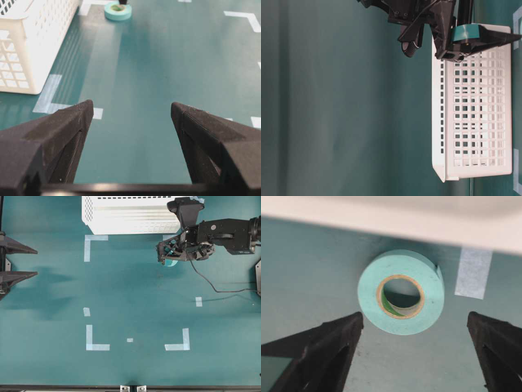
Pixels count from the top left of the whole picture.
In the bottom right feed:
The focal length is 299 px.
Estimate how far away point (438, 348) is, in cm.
20.6
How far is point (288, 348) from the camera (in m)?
0.099
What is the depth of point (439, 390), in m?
0.222
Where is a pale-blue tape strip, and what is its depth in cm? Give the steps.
Pixel: (473, 272)
Endpoints: (457, 270), (488, 275)
Span in the image = √((488 − 457)² + (275 − 270)²) = 31 px
Actual span ≈ 1.8 cm
Distance from the camera = focal length × actual span / span in the image = 299 × 1.8 / 31 = 17.4 cm
